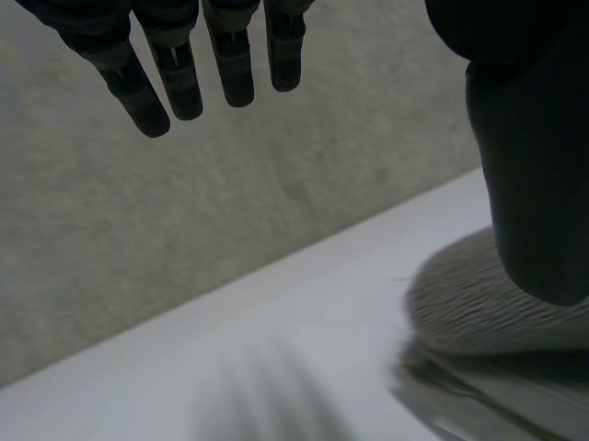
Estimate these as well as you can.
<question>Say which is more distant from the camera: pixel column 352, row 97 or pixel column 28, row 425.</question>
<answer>pixel column 352, row 97</answer>
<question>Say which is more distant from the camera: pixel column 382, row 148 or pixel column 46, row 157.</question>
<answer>pixel column 382, row 148</answer>
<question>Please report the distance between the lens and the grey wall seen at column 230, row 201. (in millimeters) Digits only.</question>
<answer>621</answer>
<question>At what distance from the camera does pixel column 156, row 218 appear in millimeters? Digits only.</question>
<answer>584</answer>
